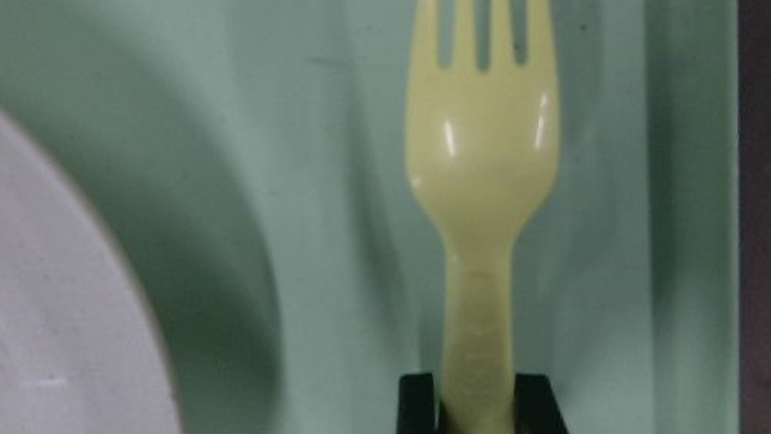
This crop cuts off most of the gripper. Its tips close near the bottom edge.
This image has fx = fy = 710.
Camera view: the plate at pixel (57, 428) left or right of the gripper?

Left.

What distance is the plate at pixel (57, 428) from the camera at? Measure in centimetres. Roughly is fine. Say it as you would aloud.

Sixteen centimetres.

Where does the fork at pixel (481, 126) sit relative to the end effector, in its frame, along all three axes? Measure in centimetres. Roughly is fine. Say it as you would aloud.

Right by zero centimetres, up by seven centimetres, back by one centimetre.

